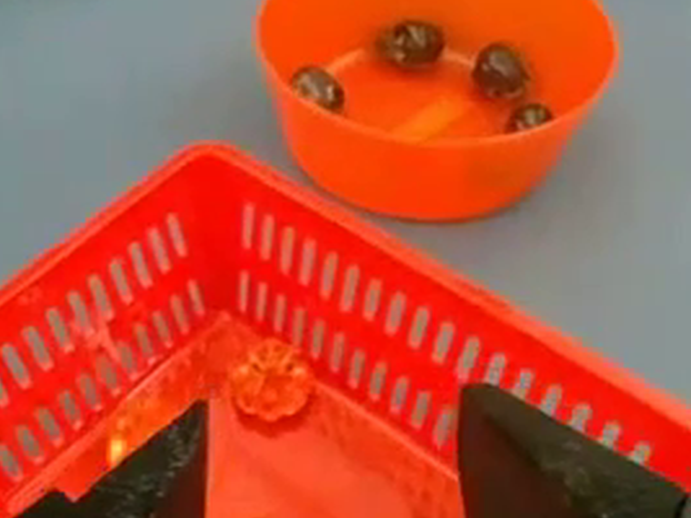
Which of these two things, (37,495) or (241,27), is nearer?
(37,495)

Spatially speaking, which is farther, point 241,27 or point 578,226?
point 241,27

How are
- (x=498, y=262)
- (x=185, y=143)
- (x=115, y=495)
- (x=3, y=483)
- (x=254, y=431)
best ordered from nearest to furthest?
(x=115, y=495) < (x=3, y=483) < (x=254, y=431) < (x=498, y=262) < (x=185, y=143)

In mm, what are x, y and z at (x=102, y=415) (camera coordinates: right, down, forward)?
(-68, 44, 227)

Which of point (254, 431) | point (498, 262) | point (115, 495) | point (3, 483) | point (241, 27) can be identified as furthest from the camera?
point (241, 27)

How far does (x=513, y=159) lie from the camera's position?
263mm

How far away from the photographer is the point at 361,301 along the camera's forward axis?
0.218 meters

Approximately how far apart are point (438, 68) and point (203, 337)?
0.153 m

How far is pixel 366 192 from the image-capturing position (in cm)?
27.8

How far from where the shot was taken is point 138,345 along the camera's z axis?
0.232 meters

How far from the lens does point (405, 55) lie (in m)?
0.332

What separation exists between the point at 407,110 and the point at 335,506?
161 mm

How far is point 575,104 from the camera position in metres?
0.286

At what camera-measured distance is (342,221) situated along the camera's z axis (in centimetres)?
20.9

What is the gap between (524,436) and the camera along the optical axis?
9.0 cm

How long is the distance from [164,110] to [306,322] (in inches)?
5.00

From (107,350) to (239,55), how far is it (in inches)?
6.45

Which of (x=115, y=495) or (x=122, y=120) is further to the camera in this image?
(x=122, y=120)

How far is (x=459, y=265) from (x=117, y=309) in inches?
4.44

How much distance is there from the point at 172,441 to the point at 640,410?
12.4cm

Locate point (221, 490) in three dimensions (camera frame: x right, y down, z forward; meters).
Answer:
(-0.033, 0.061, 0.218)

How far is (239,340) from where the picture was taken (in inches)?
9.79

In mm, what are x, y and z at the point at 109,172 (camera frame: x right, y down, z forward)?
(-86, -31, 296)
